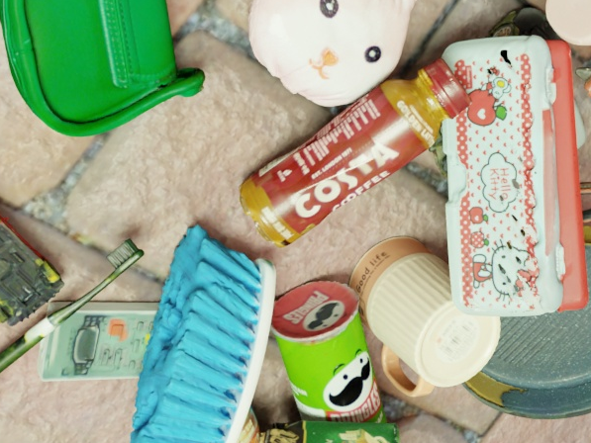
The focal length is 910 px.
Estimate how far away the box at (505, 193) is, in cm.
67.5
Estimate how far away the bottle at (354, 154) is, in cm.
64.6
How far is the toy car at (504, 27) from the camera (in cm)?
73.2
